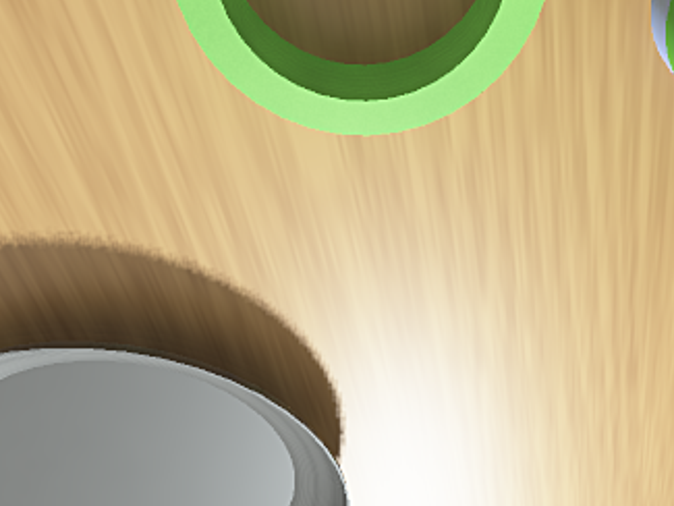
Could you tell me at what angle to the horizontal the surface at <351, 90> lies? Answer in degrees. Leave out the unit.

89

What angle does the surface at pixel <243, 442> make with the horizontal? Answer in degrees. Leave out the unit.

0

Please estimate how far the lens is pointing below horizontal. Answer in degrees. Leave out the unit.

53

